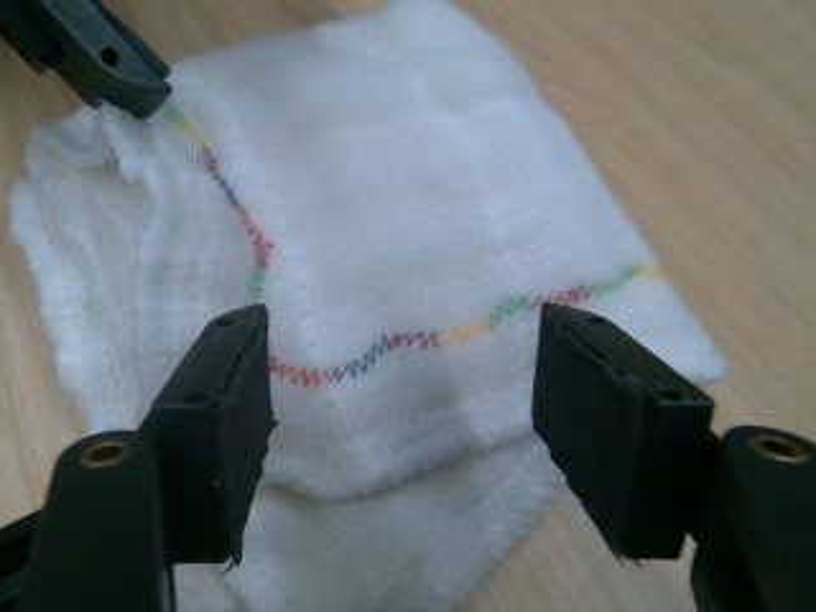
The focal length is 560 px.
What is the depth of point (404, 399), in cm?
12.6
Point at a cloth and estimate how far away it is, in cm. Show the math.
Pixel: (355, 184)
Opposite edges: (211, 55), (498, 555)
Apparent size = √((498 - 211)² + (555 - 55)²) = 577 px
Real size ≈ 14.5 cm
Depth = focal length × real size / apparent size = 560 × 14.5 / 577 = 14.1 cm
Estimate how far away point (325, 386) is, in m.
0.119
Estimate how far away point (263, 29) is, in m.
0.201
